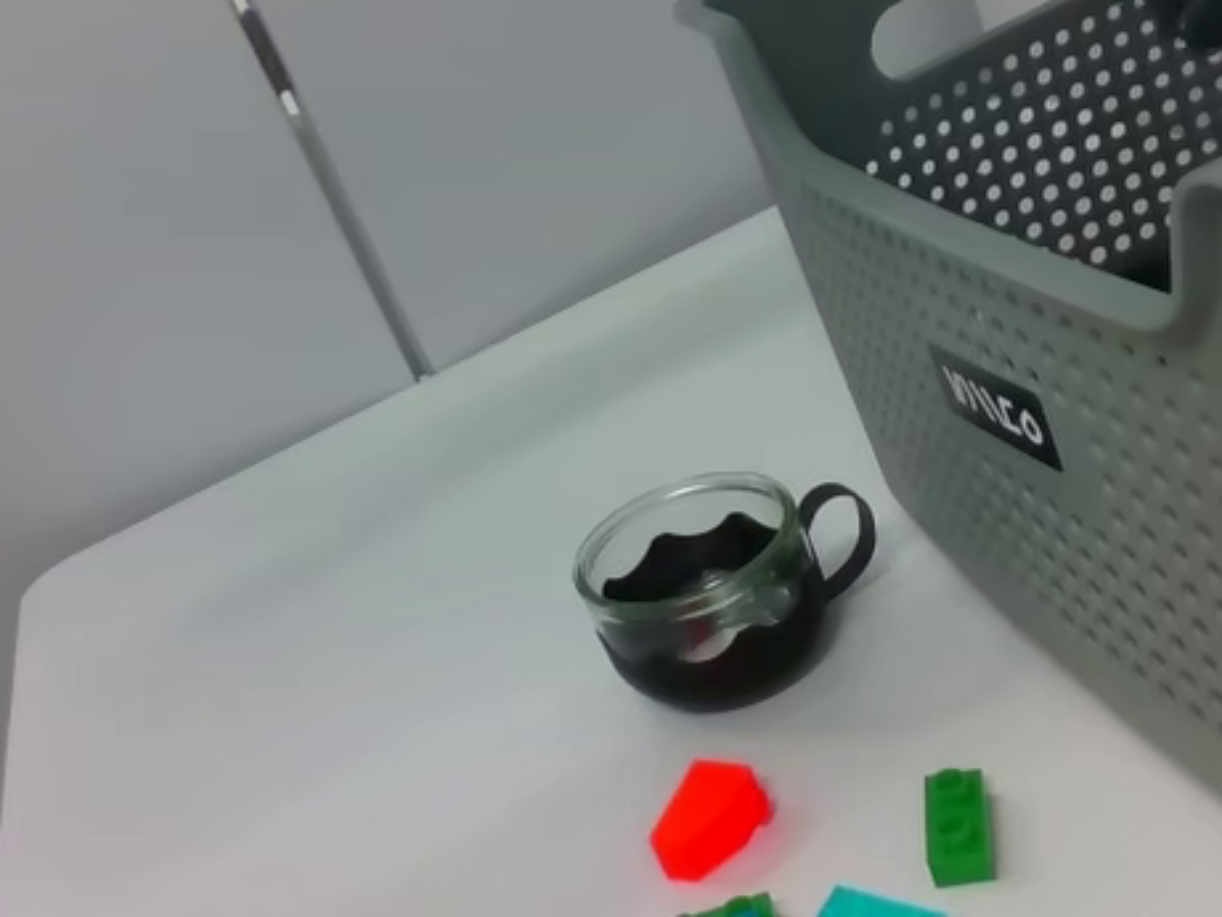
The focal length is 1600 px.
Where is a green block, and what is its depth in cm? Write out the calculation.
Location: (960, 809)
Edges: (952, 769), (963, 882)
Span in the image = √((963 − 952)² + (882 − 769)²) = 114 px
Actual span ≈ 3.2 cm
Distance = focal length × actual span ÷ span in the image = 1600 × 3.2 ÷ 114 = 44.9 cm
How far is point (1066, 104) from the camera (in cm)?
57.2
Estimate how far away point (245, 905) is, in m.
0.526
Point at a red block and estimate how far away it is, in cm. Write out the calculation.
Location: (717, 807)
Edges: (663, 868), (749, 770)
Span in the image = √((749 − 663)² + (868 − 770)²) = 130 px
Actual span ≈ 3.6 cm
Distance = focal length × actual span ÷ span in the image = 1600 × 3.6 ÷ 130 = 44.3 cm
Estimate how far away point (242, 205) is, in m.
0.797
